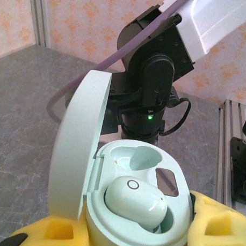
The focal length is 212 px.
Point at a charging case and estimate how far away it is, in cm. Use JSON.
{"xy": [180, 180], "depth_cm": 8.9}
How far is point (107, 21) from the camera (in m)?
0.709
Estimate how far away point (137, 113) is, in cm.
25.9
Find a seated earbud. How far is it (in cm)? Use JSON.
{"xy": [135, 201], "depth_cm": 6.9}
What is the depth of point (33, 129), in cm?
46.1
